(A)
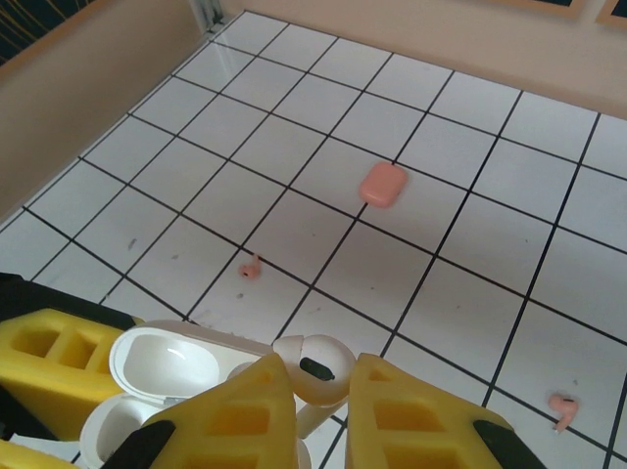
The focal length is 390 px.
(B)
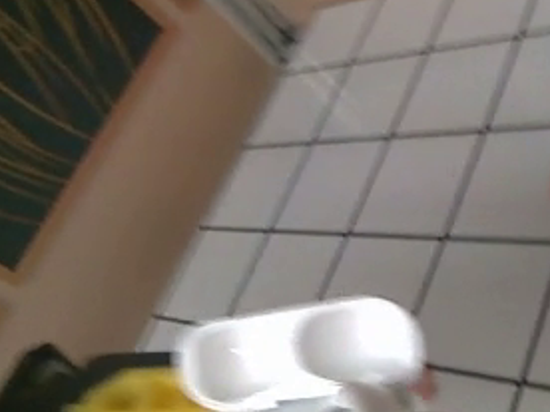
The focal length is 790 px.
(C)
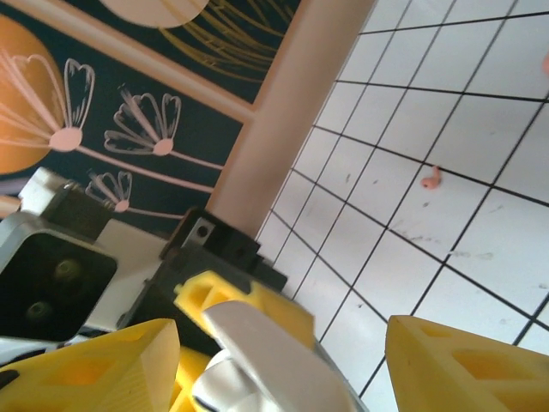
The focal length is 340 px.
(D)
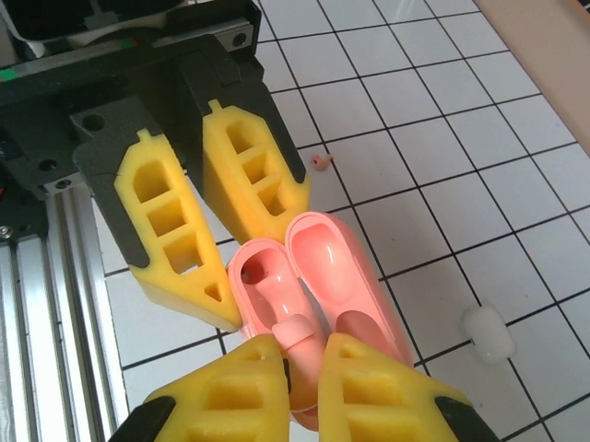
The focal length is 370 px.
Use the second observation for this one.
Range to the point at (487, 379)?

Around 0.489m

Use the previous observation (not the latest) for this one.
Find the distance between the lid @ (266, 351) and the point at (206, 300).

Around 0.054m

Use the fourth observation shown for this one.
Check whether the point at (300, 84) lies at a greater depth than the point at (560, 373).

Yes

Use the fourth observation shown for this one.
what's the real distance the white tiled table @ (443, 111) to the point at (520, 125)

Around 0.127m

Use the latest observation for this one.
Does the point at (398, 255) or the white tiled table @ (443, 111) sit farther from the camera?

The white tiled table @ (443, 111)

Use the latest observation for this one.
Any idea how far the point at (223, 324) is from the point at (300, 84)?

Around 0.483m

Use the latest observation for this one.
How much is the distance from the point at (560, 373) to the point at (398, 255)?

Around 0.225m

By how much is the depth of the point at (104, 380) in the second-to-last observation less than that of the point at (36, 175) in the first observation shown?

0.492m

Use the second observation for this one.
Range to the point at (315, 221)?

Around 0.696m

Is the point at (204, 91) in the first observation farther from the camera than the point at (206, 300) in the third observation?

Yes

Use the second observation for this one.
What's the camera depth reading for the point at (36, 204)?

Around 0.786m

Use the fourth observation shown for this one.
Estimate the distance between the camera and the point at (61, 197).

Around 0.415m

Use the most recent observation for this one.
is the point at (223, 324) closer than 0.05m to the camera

No

